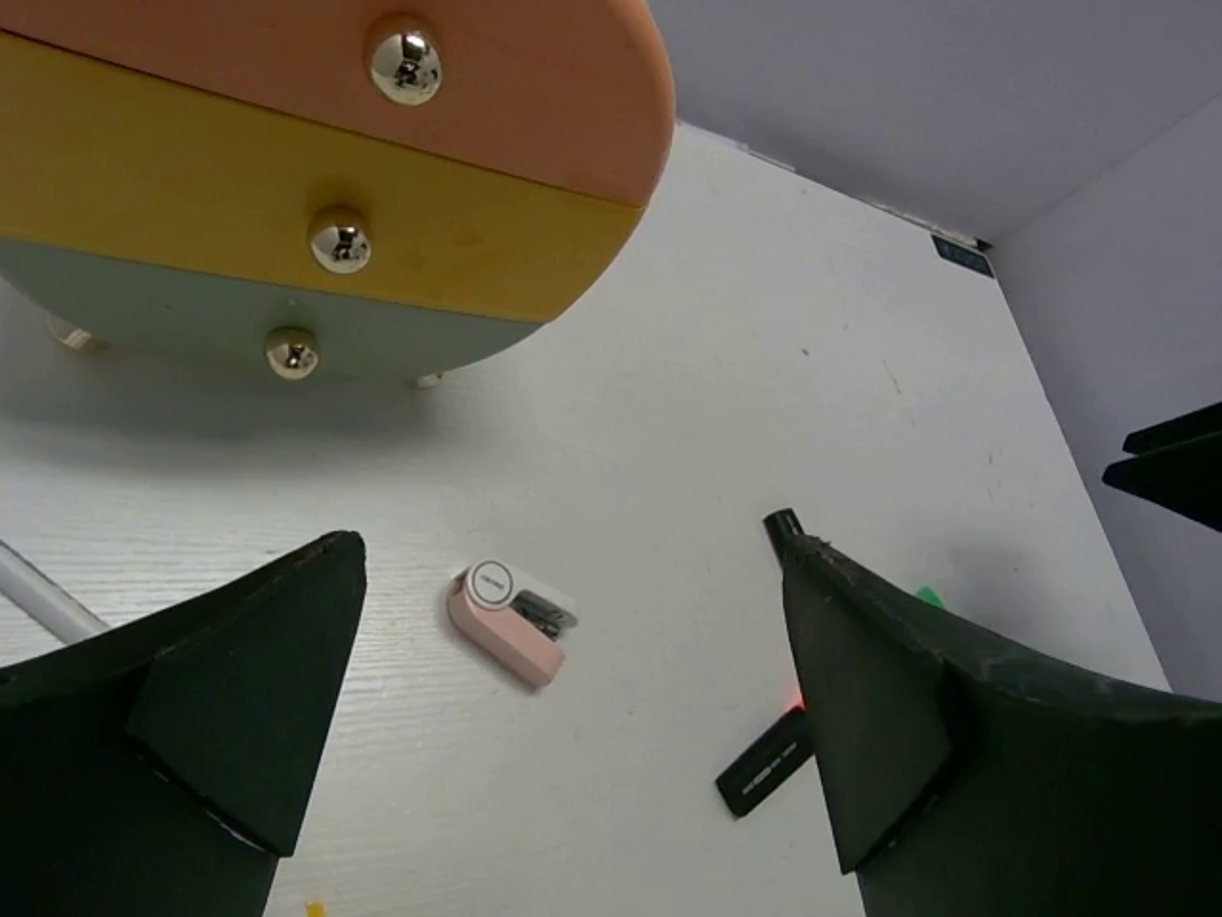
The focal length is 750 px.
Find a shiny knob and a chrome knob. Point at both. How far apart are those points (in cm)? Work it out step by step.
Shiny knob: pixel (291, 348), depth ≈ 31.0 cm
Chrome knob: pixel (405, 62), depth ≈ 19.7 cm
Gap across the image ≈ 9.6 cm
Depth gap = 31.0 - 19.7 = 11.3 cm
Distance = √(gap across the image² + depth gap²) = √(9.6² + 11.3²) = 14.8 cm
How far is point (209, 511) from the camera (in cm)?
33.0
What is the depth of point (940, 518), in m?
0.617
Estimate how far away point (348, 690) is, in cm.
33.0
